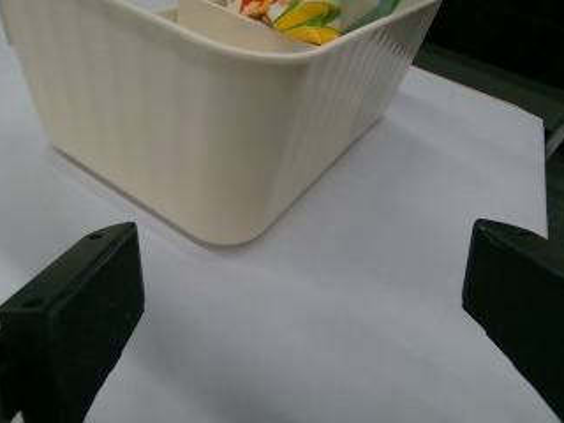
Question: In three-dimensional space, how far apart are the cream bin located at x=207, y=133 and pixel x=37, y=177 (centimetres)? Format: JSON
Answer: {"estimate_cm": 11.0}

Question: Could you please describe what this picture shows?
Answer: A cream ribbed plastic bin with colourful packaging inside sits on a white surface, with two black gripper jaws open in front of it.

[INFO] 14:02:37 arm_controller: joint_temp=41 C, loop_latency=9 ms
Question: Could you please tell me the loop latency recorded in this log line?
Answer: 9 ms

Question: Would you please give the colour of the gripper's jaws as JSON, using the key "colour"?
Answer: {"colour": "black"}

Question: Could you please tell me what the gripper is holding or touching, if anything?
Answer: Nothing; its jaws are empty.

